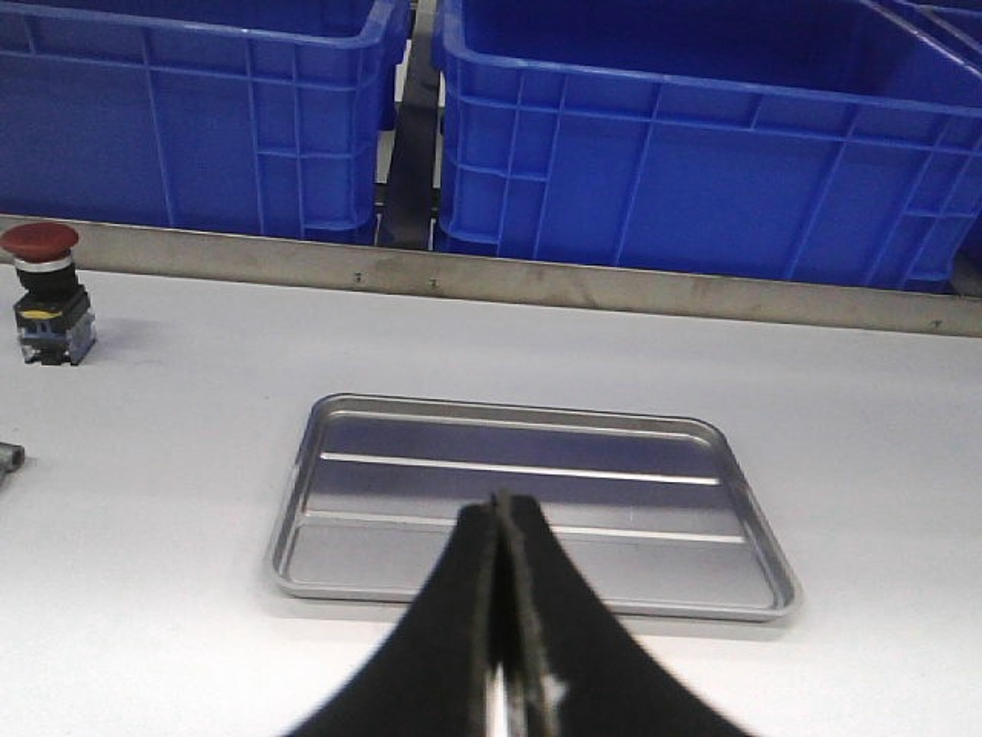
The shallow grey metal tray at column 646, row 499, relative to the gripper: left side or right side? Right
how much further does the gripper need to advance to be level with the shallow grey metal tray 24.7 cm
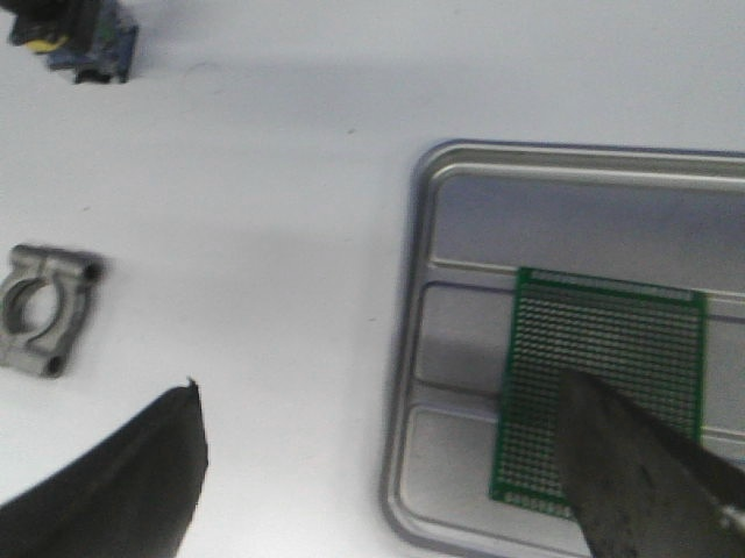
The green perforated circuit board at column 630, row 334, relative to the gripper: left side or right side? Right
how much further does the gripper need to advance to be level with the shallow grey metal tray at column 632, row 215 10.1 cm
